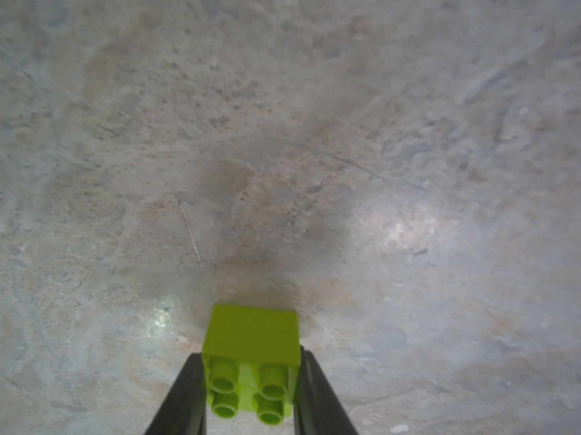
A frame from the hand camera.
[request] How wide must the gripper open to fit around the lime-green square brick? (in inches)
[reply] 1.2 inches.
